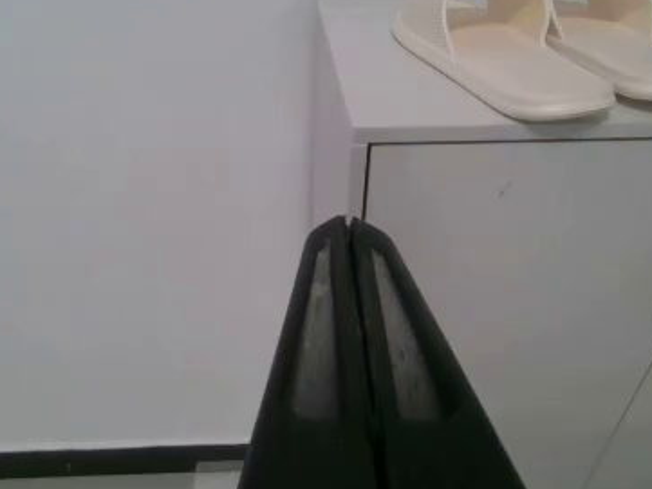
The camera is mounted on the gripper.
the point at 56,240 depth from viewpoint (inches): 24
depth to the point at 562,296 (inches): 15
larger camera distance the point at 430,123 or the point at 33,462: point at 33,462
distance camera to the point at 221,459 (inches): 33
distance camera to the point at 596,257 (inches): 14
the point at 103,340 camera distance (inches): 27
direct distance the point at 596,257–the point at 33,462 (inches): 31
